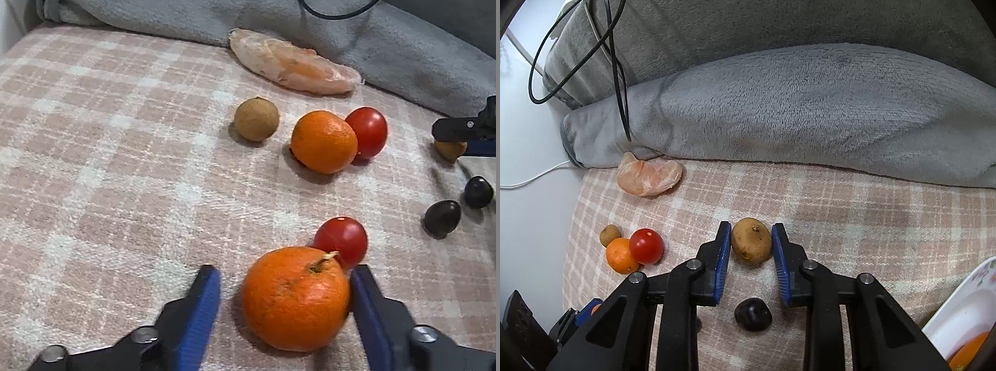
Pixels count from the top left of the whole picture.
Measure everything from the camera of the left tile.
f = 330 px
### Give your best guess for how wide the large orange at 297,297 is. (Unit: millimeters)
The large orange at 297,297: about 38 mm.

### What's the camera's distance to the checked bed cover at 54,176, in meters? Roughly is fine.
Looks like 0.12 m.

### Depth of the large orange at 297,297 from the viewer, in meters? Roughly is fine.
0.10 m.

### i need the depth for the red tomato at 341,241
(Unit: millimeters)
Somewhere near 137 mm.

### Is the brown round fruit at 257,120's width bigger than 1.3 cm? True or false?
true

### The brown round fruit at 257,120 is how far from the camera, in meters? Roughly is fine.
The depth is 0.17 m.

